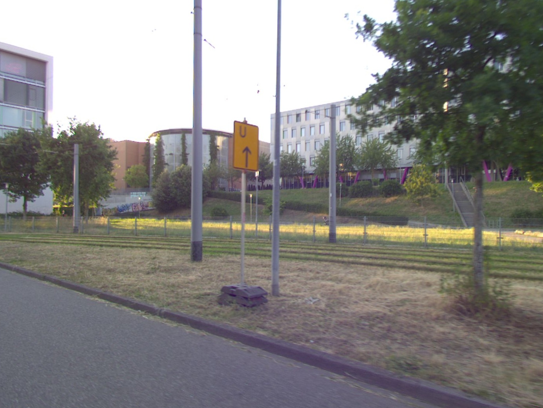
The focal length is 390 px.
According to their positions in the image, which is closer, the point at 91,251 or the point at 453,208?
the point at 91,251

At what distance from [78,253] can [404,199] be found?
2044 inches

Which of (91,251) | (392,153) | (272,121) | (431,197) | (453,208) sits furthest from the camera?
(392,153)

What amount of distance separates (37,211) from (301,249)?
5513 centimetres

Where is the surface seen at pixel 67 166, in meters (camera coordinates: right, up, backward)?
(-17.21, 3.05, -33.14)

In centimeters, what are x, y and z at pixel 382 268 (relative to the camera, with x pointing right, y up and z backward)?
(268, -152, -946)

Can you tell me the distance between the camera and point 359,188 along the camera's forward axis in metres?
63.4

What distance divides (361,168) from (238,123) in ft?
224

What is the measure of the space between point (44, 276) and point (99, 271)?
48.5 inches

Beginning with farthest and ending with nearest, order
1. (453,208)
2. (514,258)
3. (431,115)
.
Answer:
(453,208)
(514,258)
(431,115)

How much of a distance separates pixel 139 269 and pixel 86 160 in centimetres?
2788

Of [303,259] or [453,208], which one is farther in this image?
[453,208]

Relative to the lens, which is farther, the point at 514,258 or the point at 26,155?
the point at 26,155

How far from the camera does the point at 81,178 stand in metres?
34.6

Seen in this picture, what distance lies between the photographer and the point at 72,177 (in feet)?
114

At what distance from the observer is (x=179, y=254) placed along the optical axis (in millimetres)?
13131

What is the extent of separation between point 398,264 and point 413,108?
5.84 meters

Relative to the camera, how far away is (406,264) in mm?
10286

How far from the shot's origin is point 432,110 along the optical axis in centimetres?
533

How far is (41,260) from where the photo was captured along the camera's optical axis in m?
12.5

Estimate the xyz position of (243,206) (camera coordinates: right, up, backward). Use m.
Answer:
(-5.42, -0.48, -74.83)

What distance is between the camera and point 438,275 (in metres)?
8.24

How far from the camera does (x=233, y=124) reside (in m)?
5.97
